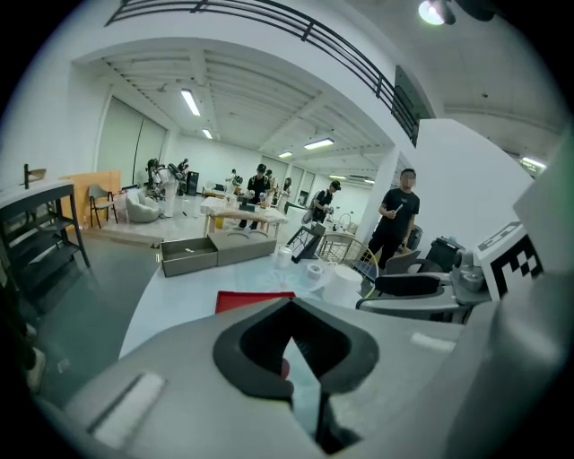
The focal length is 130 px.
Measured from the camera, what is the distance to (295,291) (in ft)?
1.226

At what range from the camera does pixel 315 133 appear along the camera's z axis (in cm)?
279.4

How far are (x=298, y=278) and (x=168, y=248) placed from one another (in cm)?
42.3

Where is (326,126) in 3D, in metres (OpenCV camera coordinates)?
(0.801, -2.194, 2.372)

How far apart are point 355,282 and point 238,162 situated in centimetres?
552.2

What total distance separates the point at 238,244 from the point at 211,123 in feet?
15.483

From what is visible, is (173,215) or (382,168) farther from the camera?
(173,215)

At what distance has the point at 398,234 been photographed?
4.532 ft

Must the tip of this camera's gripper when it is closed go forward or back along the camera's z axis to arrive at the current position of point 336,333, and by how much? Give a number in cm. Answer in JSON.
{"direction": "back", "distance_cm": 5.1}

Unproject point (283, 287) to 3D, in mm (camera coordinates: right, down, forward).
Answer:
(-14, 166, 381)

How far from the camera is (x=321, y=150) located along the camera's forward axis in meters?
3.692

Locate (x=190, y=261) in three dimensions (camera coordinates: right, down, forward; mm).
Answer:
(-257, 79, 305)

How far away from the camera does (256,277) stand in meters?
0.389

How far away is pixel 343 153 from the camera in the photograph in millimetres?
3168

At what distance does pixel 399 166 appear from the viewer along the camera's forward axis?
8.033 feet

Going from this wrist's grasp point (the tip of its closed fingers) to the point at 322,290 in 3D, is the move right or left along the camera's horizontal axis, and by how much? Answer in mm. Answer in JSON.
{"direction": "right", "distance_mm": 100}

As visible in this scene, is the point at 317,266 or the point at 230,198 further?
the point at 230,198

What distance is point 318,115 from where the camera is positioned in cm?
205.5

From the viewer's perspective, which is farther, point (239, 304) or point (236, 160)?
point (236, 160)

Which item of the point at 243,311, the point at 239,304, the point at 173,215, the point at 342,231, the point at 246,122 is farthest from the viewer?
the point at 246,122

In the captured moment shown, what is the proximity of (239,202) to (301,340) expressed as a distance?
2.103 metres

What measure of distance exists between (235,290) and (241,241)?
0.172 m

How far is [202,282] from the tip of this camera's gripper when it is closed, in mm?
307

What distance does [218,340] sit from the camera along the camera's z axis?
0.156 feet

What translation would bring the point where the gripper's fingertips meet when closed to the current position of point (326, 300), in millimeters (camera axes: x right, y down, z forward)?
(99, 148, 247)

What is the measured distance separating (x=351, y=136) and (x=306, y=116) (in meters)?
1.082

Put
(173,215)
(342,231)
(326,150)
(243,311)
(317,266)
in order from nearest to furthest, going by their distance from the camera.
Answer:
1. (243,311)
2. (317,266)
3. (342,231)
4. (173,215)
5. (326,150)
